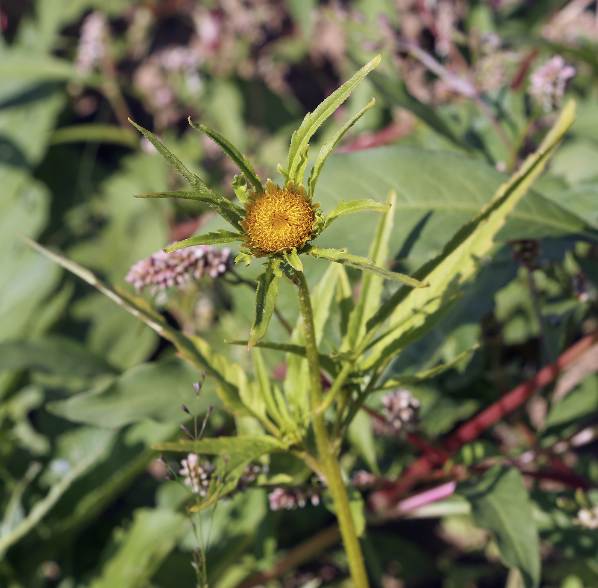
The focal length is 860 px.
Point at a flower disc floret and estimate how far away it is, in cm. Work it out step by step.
Pixel: (278, 220)
Opposite edges: (246, 246), (306, 198)
Apparent span = √((306 - 246)² + (246 - 198)²) = 77 px
Real span ≈ 1.2 cm
Distance from the camera = focal length × real span / apparent span = 860 × 1.2 / 77 = 13.4 cm
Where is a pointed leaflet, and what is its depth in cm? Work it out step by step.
Pixel: (462, 250)
Opposite edges: (362, 366), (573, 103)
Apparent span = √((573 - 362)² + (366 - 103)²) = 337 px
Real span ≈ 6.6 cm
Distance from the camera = focal length × real span / apparent span = 860 × 6.6 / 337 = 16.8 cm
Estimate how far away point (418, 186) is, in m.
0.21
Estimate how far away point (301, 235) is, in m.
0.14
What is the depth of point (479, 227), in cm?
16.6
